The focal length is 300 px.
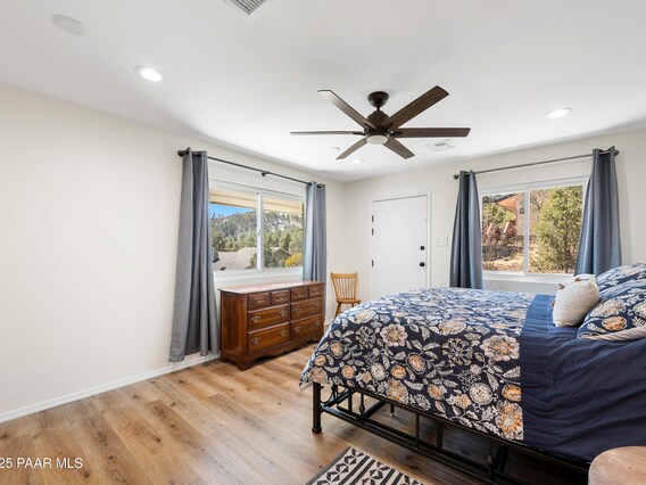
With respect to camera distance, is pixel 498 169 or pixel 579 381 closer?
pixel 579 381

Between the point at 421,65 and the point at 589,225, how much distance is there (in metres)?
2.55

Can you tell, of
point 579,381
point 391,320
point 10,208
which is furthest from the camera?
point 10,208

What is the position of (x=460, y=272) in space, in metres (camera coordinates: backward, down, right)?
(-3.75, 0.38, 1.75)

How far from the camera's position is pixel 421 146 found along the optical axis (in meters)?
3.38

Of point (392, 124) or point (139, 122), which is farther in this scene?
point (139, 122)

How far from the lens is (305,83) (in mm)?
2164

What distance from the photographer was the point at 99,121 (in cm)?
274

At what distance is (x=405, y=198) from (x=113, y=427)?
4098 mm

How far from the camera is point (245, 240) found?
12.9 feet

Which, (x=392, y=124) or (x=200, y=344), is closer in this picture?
(x=392, y=124)

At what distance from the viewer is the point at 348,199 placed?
5.23 metres

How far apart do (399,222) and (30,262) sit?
4084mm

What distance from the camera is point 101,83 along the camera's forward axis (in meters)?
2.25

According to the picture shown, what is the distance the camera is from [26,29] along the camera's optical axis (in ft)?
5.62

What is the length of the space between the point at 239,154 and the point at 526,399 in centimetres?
359

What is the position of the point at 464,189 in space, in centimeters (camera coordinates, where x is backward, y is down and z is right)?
(-377, -68, 182)

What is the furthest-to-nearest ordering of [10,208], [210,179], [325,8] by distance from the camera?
[210,179], [10,208], [325,8]

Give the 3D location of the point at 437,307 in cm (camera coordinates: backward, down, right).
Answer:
(-205, 45, 79)

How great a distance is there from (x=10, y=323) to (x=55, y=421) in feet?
2.58

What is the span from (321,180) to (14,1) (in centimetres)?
366

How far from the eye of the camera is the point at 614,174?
9.43 ft

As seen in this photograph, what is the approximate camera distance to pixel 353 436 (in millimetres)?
1985
